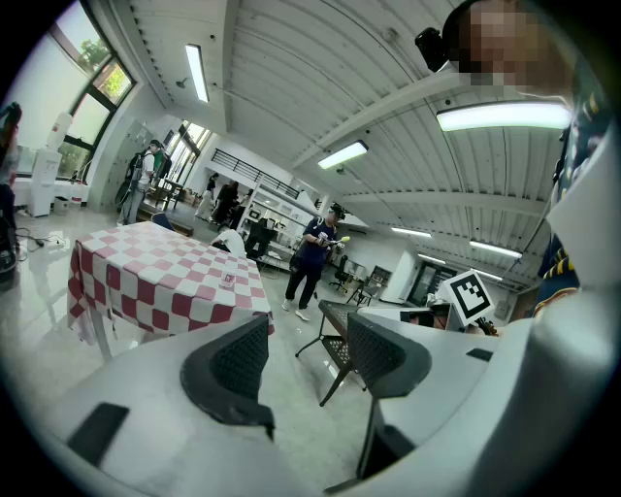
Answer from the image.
**Question:** The point at [281, 115] — depth?
**Answer:** around 6.7 ft

**Question:** Please report how much more distance separates the camera from the point at [364, 195] than from the point at [247, 314].
**Answer:** around 11.2 ft

**Question:** In terms of distance from the camera, does the point at [296, 295] exceed the point at [337, 343]?
**Answer:** yep

